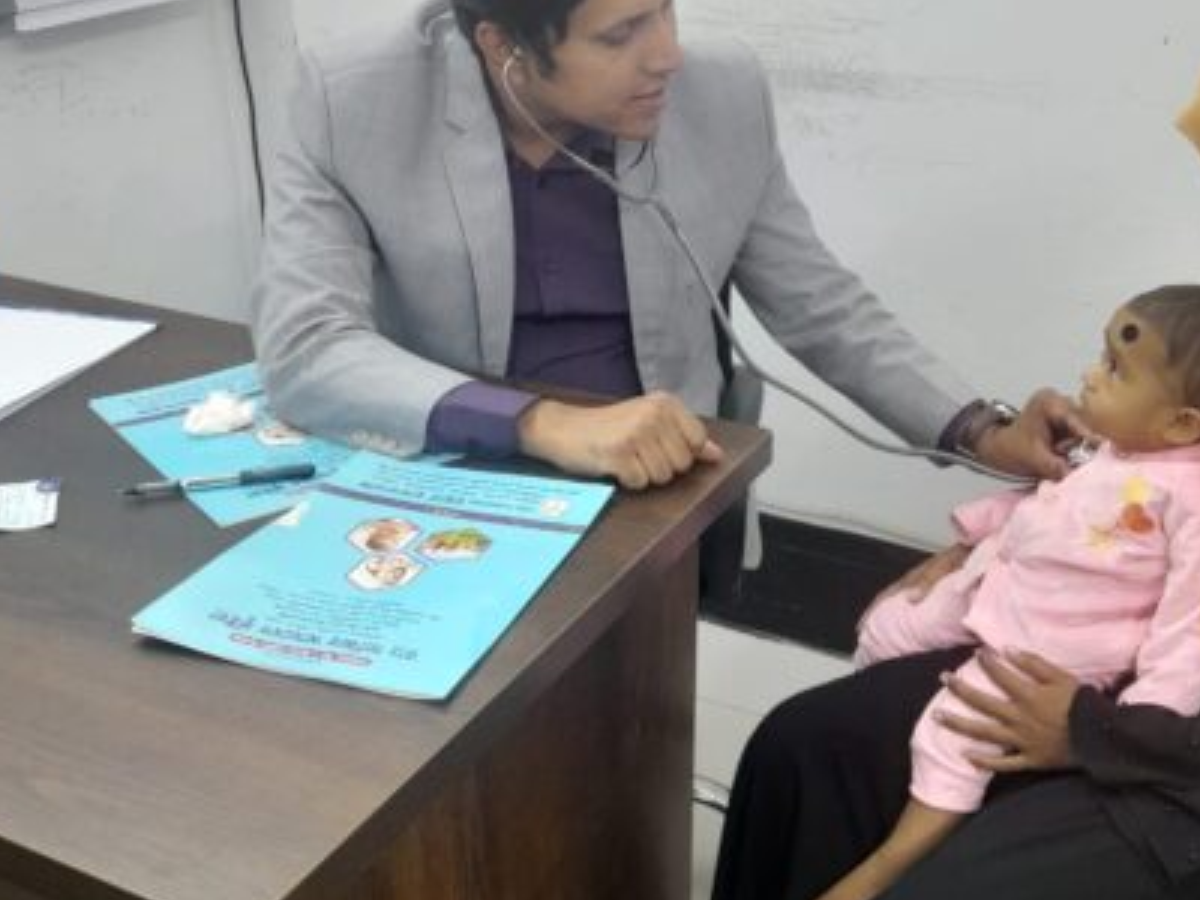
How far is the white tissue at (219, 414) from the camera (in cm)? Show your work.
Edges: (185, 414), (256, 414)
Actual span parallel to the image plane ~ 6.5 cm
Span in pixels = 256 - 185 = 71 px
Focal length ~ 1360 px
Distance from the camera = focal length * actual span / span in pixels = 1360 * 6.5 / 71 = 124.5 cm
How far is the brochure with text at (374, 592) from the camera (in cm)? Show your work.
Edges: (132, 632), (612, 493)
Actual span parallel to the image plane ~ 36.1 cm
Span in pixels = sqrt((612 - 132)**2 + (632 - 493)**2) = 500 px
Distance from the camera = focal length * actual span / span in pixels = 1360 * 36.1 / 500 = 98.2 cm
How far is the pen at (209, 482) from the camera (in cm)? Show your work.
Edges: (125, 493), (316, 469)
Actual span parallel to the image plane ~ 15.8 cm
Span in pixels = sqrt((316 - 125)**2 + (493 - 469)**2) = 193 px
Distance from the camera = focal length * actual span / span in pixels = 1360 * 15.8 / 193 = 111.3 cm
